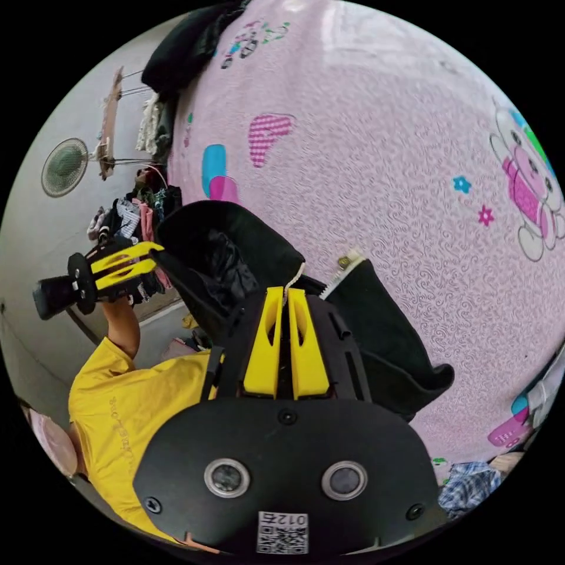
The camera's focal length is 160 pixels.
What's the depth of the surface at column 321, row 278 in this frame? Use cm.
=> Approximately 17.9 cm.
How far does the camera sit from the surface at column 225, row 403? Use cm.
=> The surface at column 225, row 403 sits about 4.6 cm away.
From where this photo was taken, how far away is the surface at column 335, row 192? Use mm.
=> I'd say 131 mm.
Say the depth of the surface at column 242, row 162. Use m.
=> Estimated at 0.200 m.
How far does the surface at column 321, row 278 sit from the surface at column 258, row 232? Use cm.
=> Estimated: 9.9 cm.
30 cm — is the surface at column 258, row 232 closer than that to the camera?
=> yep
